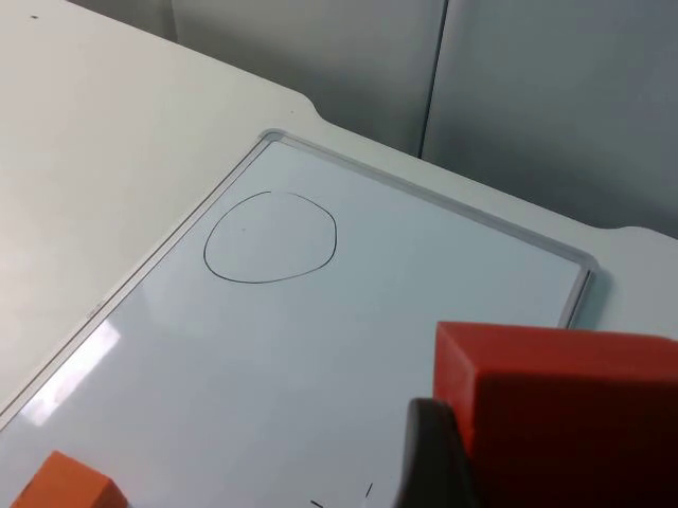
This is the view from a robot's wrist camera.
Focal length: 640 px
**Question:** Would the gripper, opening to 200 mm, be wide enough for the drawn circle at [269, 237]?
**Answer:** Yes.

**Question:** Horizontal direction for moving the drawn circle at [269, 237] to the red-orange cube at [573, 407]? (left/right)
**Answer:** right

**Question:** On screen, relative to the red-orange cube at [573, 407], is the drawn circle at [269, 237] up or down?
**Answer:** up

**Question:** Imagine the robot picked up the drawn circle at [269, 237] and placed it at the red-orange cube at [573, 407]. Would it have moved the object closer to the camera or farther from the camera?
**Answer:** closer

